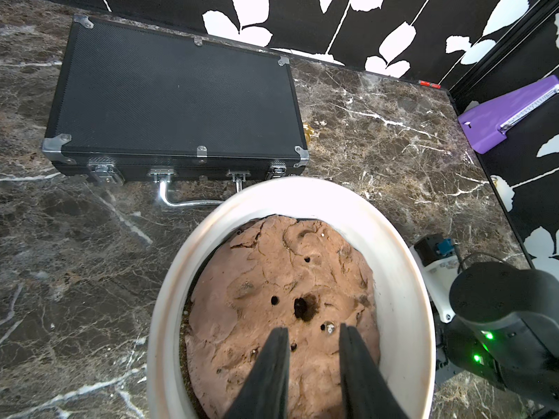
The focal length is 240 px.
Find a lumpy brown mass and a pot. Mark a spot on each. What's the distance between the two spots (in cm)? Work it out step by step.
Lumpy brown mass: at (285, 275), depth ≈ 21.5 cm
Pot: at (297, 197), depth ≈ 22.0 cm
Difference in the image plane ≈ 6.8 cm
Depth difference = 22.0 − 21.5 = 0.5 cm
Distance = √(difference in the image plane² + depth difference²) = √(6.8² + 0.5²) = 6.8 cm
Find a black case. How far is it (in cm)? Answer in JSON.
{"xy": [183, 105], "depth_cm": 31.3}
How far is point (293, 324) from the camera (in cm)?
20.0
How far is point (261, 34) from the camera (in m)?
0.51
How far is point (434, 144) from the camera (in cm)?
58.3
